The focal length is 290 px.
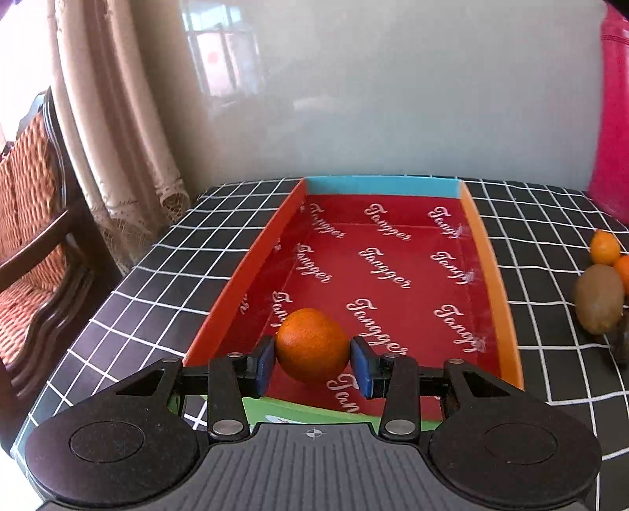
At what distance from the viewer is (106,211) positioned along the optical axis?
0.466 metres

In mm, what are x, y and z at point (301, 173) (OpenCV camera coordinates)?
(-22, -169, 488)

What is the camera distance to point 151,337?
234 mm

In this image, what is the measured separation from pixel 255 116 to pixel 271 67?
0.306 ft

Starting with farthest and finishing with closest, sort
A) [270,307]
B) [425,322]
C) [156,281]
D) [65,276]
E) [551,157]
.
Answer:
[65,276] > [551,157] > [156,281] > [270,307] > [425,322]

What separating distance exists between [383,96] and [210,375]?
0.429m

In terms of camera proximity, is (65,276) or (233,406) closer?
(233,406)

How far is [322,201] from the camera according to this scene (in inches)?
12.32

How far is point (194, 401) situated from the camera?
18.1cm

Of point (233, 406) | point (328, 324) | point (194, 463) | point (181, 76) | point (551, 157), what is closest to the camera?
point (194, 463)

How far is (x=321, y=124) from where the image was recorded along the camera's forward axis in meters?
0.425

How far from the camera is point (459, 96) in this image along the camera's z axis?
333 mm

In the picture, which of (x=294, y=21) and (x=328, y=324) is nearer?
(x=328, y=324)

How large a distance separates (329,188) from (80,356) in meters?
0.321

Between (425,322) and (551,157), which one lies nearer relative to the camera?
(425,322)

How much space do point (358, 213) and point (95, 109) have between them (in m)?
0.495

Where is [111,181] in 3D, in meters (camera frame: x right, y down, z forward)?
(-0.374, -0.167, 0.431)

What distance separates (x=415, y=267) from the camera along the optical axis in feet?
0.828

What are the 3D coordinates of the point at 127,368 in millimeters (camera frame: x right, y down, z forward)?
(-161, 85, 208)

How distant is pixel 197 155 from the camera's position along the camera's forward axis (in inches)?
20.35

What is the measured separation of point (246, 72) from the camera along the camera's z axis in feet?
1.296

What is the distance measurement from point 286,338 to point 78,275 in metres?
0.686

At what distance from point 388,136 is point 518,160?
0.703 feet
